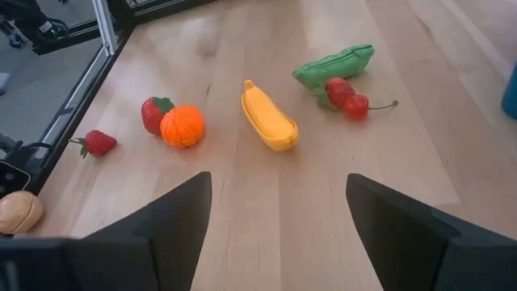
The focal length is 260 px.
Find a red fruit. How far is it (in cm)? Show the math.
Pixel: (157, 106)
Edges: (146, 129), (162, 98)
Size in the image = √((162 - 146)² + (129 - 98)²) = 35 px
True size ≈ 4.5 cm
Distance = focal length × true size / size in the image = 260 × 4.5 / 35 = 33.4 cm
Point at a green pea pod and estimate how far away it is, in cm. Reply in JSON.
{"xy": [343, 65], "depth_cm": 29.5}
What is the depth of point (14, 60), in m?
3.525
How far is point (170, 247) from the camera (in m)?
0.060
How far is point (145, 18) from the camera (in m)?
0.612
